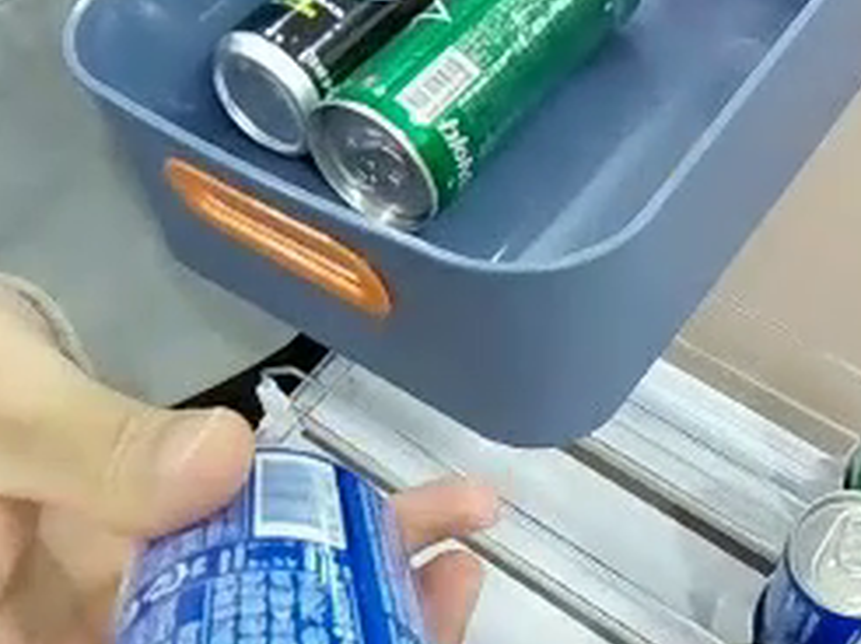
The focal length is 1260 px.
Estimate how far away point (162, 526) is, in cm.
21.1
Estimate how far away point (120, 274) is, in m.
0.59
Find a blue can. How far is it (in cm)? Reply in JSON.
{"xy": [845, 579], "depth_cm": 43.7}
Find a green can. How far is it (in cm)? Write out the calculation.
Location: (407, 131)
Edge pixels: (429, 11), (528, 110)
Span in pixels = sqrt((528 - 429)^2 + (110 - 11)^2) = 140 px
Physical span: about 4.5 cm
Depth = focal length * physical span / span in pixels = 1260 * 4.5 / 140 = 40.5 cm
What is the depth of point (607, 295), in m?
0.32
